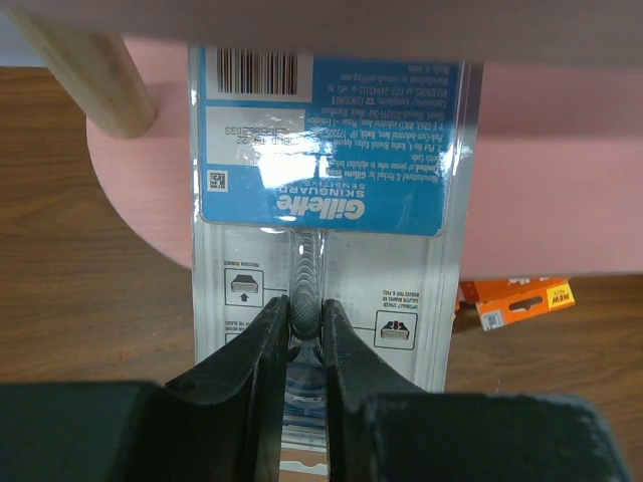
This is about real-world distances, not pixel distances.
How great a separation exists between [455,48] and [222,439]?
13.1cm

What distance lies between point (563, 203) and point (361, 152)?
14.1cm

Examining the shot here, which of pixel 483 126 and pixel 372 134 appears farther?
pixel 483 126

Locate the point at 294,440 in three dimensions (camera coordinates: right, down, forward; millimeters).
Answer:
(-14, 81, 161)

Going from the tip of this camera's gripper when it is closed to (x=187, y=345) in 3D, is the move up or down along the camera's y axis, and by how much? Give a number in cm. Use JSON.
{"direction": "down", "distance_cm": 6.7}

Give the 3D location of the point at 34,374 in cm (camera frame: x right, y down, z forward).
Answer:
(-25.0, 11.1, 33.0)

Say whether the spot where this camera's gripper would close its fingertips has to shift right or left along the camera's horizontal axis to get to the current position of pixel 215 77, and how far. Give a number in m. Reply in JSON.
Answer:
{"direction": "left", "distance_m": 0.031}

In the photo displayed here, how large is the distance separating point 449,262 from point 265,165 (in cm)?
7.7

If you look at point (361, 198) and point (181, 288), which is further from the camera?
point (181, 288)

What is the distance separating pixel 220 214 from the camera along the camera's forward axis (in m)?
0.148

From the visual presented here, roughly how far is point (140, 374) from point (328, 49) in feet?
1.058

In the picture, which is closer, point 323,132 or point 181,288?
point 323,132

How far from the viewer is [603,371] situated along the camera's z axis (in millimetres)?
399

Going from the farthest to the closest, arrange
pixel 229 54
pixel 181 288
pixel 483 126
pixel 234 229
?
pixel 181 288 → pixel 483 126 → pixel 234 229 → pixel 229 54

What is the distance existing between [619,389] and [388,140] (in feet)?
1.394

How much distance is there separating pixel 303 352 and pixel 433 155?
8.7 centimetres

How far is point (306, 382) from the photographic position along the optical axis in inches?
6.12

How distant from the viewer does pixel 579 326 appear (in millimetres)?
407

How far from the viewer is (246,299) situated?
160mm

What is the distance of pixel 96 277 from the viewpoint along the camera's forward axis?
355 mm

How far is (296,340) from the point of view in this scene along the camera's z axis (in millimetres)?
149

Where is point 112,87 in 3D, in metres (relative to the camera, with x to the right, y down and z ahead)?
(-0.088, -0.064, 0.157)

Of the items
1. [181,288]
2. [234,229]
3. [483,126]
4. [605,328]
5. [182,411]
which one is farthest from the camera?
[605,328]

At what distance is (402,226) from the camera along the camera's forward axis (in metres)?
0.141

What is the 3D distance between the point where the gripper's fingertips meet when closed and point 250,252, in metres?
0.031

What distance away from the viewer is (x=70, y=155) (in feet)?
1.238

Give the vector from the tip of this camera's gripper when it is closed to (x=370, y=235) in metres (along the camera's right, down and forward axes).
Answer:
(0.024, -0.028, -0.004)
